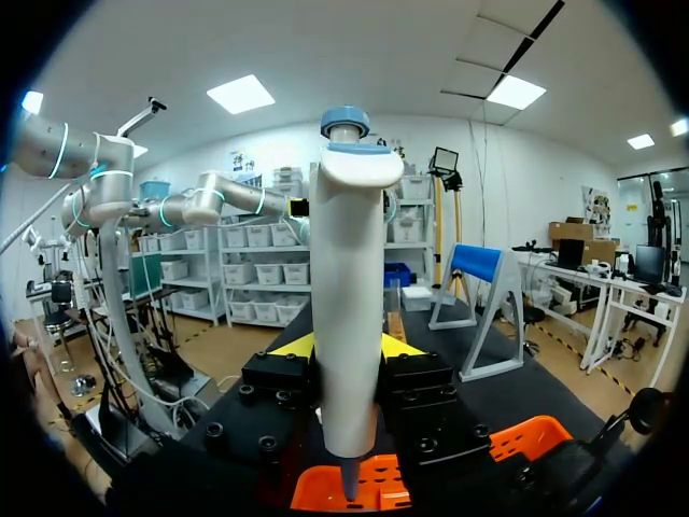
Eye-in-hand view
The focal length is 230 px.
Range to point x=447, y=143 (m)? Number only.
2.52
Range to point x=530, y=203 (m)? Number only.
2.44
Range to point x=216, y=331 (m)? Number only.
2.25
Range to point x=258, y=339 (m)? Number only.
2.13
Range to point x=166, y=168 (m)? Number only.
2.93
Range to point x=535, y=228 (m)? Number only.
2.46
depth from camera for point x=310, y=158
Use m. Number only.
2.71
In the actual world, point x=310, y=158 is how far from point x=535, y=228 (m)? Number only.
3.31
